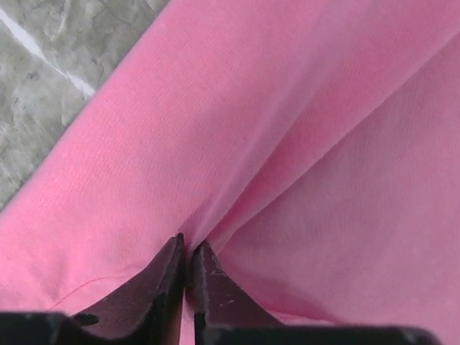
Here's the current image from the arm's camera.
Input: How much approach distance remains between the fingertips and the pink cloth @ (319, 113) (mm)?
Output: The pink cloth @ (319, 113): 32 mm.
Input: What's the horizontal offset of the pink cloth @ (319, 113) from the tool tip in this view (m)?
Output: Estimate: 0.046 m to the right.
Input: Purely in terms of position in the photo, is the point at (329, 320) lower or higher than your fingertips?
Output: In the photo, the point at (329, 320) appears lower than the fingertips.
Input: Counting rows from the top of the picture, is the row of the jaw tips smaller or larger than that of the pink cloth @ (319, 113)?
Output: The row number is larger for the jaw tips.
